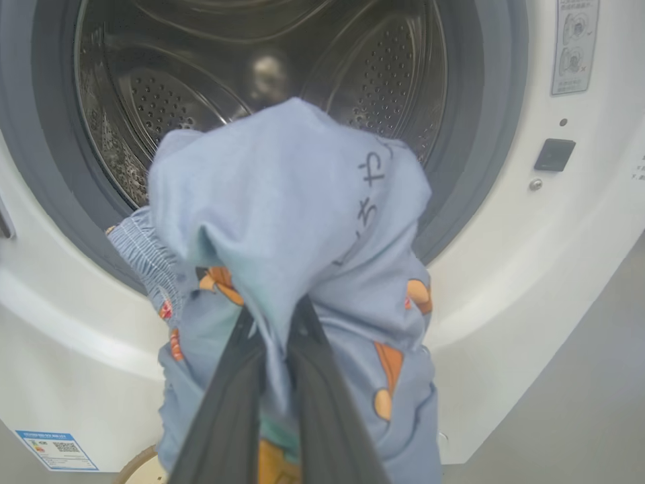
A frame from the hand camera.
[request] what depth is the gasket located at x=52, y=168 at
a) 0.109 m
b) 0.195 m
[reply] b
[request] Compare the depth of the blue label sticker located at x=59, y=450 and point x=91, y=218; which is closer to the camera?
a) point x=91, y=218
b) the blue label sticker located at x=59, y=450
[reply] a
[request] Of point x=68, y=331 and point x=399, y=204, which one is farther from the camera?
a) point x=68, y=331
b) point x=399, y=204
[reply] a
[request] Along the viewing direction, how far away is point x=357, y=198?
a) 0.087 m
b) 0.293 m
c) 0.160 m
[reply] a
